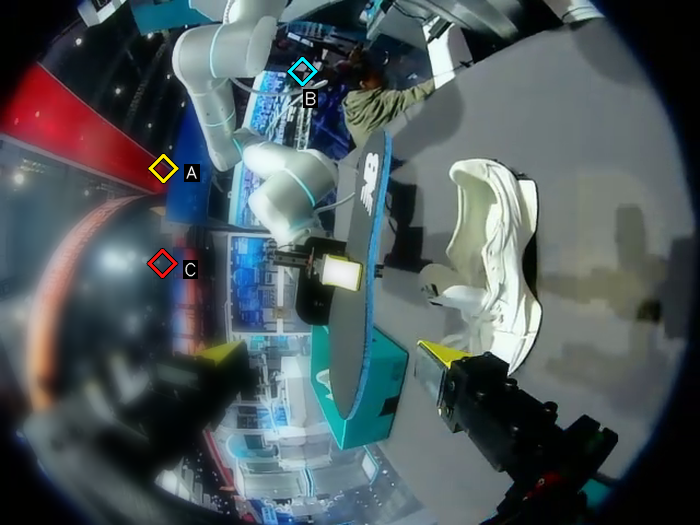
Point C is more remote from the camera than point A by 0.83 metres.
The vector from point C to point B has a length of 5.41 metres.
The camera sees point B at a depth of 2.62 metres.
